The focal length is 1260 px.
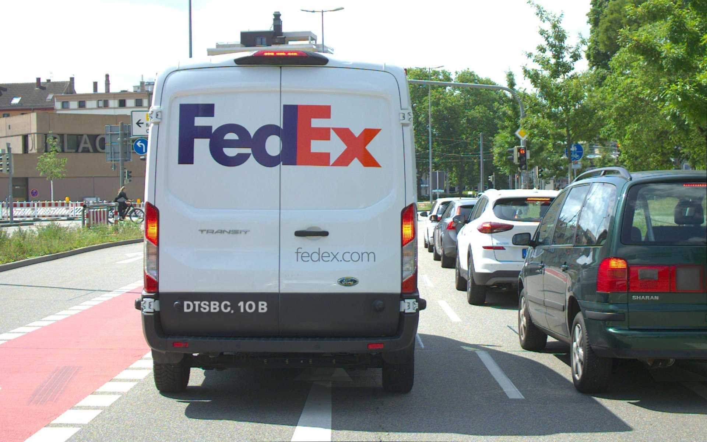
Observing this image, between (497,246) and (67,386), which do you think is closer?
(67,386)

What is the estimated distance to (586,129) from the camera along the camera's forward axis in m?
31.4

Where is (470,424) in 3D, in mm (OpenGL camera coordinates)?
(807, -1403, -8576)

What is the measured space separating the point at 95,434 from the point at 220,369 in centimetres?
156

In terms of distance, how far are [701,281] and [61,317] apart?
9.23 metres

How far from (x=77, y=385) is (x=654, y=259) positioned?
4.70 metres

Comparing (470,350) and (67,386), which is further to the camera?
(470,350)

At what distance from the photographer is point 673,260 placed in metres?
9.09

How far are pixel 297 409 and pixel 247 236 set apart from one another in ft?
4.65

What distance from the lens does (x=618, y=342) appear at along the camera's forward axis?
30.0 ft

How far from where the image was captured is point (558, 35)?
31.9 metres

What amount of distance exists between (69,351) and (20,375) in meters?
1.72

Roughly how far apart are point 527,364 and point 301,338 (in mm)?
3761

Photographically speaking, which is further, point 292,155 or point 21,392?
point 21,392

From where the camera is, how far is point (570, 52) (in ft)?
104

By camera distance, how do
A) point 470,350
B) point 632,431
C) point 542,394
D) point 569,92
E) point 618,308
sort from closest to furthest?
point 632,431
point 618,308
point 542,394
point 470,350
point 569,92

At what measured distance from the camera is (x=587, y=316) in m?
9.91

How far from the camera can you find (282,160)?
8737 millimetres

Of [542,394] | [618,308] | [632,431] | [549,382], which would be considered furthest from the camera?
[549,382]

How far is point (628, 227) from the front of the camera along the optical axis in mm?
9149

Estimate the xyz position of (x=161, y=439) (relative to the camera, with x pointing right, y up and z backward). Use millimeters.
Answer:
(-1222, -1433, -8145)

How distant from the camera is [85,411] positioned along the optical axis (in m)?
9.04

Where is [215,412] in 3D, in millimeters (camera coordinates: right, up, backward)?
(-981, -1407, -9106)
